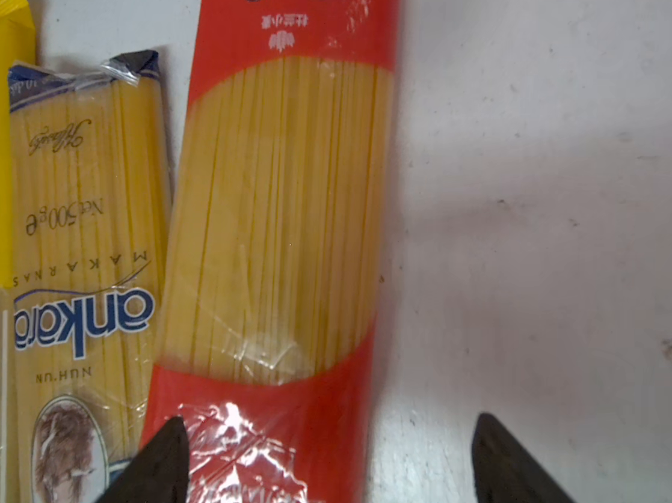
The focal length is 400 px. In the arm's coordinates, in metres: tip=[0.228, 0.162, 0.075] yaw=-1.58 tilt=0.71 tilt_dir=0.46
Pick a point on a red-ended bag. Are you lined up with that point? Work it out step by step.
Red-ended bag: at (288, 197)
Going straight down, the gripper lands at: (373, 382)
Gap right in the picture ~ -0.027 m
Gap up in the picture ~ 0.062 m
Picture right, in the arm's axes = (cos(yaw), sin(yaw)) = (cos(-1.58), sin(-1.58)) = (-0.009, -1.000)
Picture up, in the arm's axes = (-sin(yaw), cos(yaw)) = (1.000, -0.009)
Move = gap right * picture right + gap up * picture up = -0.027 * (-0.009, -1.000) + 0.062 * (1.000, -0.009) = (0.062, 0.026) m
Goal = tip + move = (0.228, 0.162) + (0.062, 0.026) = (0.290, 0.188) m
Length of the move = sqrt(0.062**2 + 0.026**2) = 0.067 m
Lined up (within 0.02 m)? 0.067 >= 0.02, so no
